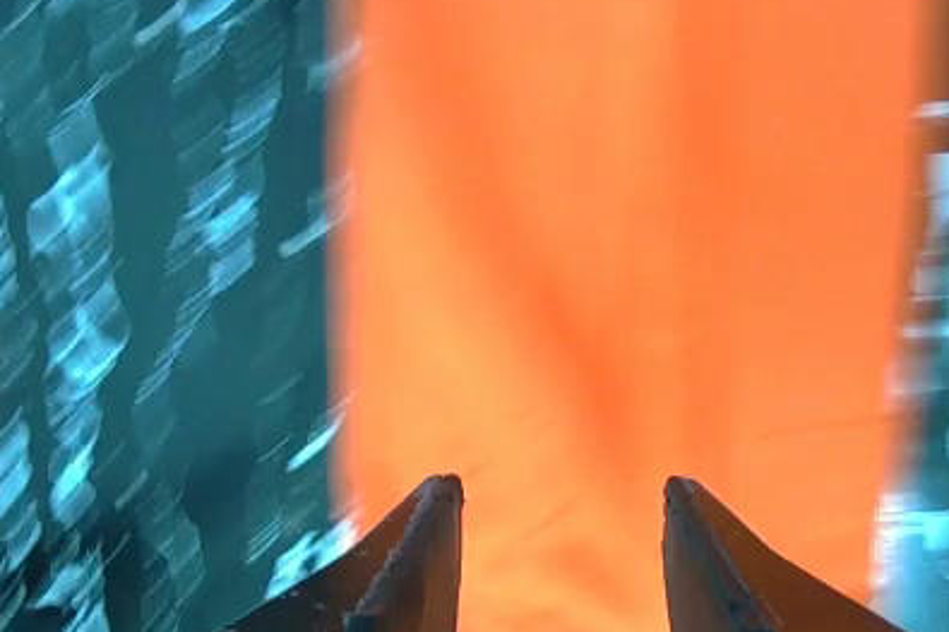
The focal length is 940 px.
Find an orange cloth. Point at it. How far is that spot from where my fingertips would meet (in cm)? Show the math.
Where the fingertips would meet: pixel (555, 500), depth ≈ 14.9 cm
Orange cloth: pixel (661, 20), depth ≈ 25.8 cm
Forward = object depth − fingertip depth = 25.8 − 14.9 = 10.9 cm
Right of the fingertips ≈ 2.8 cm
Down from the fingertips ≈ -11.8 cm
Straight-line distance = √(forward² + right² + down²) = √(10.9² + 2.8² + (-11.8)²) = 16.3 cm
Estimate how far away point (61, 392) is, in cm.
36.8
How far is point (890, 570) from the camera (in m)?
0.274
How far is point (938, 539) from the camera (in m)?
0.268
